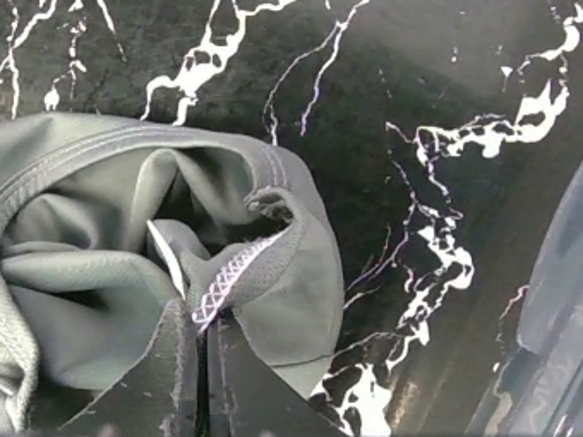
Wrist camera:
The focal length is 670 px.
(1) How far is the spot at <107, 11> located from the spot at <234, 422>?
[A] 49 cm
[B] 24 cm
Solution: B
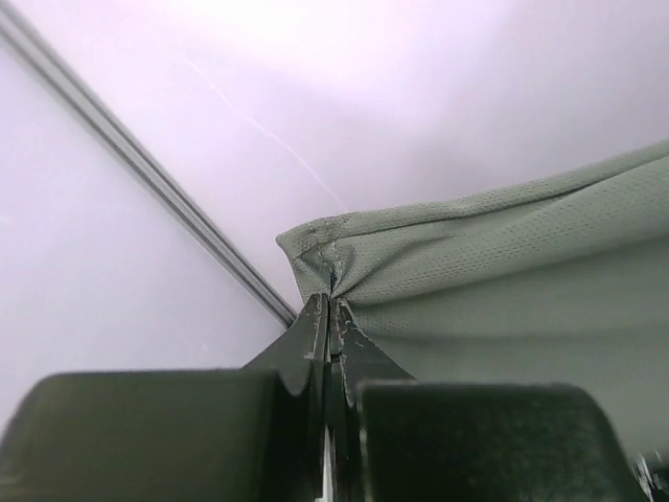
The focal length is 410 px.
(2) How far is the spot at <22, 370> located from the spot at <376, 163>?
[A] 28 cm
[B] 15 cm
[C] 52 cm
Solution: C
